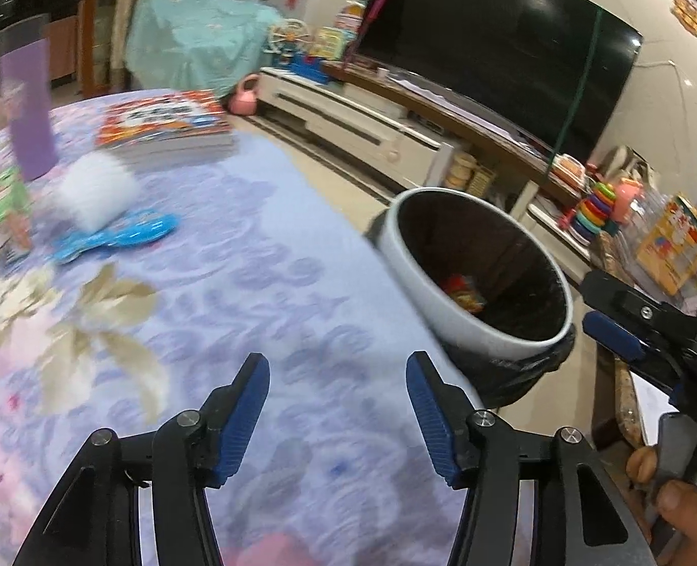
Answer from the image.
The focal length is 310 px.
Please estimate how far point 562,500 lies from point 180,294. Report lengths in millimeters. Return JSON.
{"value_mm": 206}
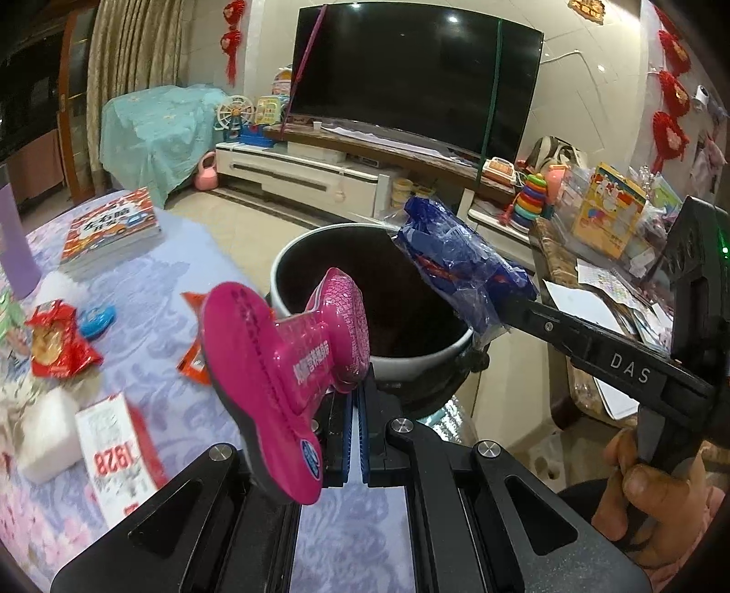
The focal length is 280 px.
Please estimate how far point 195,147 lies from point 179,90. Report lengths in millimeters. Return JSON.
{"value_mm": 680}
